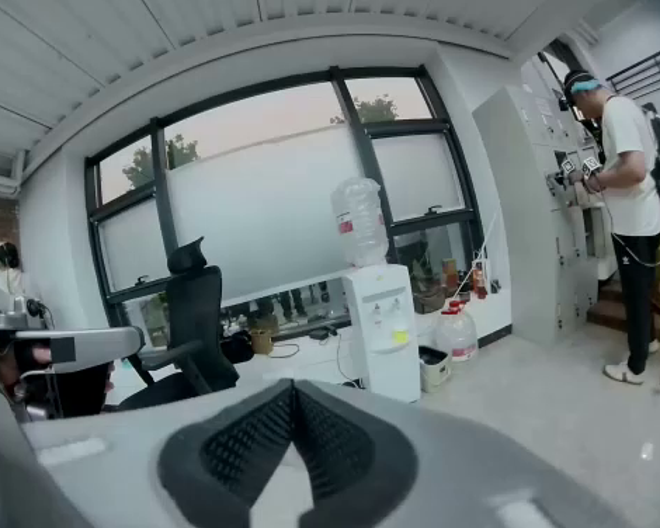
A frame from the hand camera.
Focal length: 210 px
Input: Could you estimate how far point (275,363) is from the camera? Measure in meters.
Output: 1.29 m
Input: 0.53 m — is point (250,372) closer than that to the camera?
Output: no
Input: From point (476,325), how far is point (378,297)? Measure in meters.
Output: 1.05 m
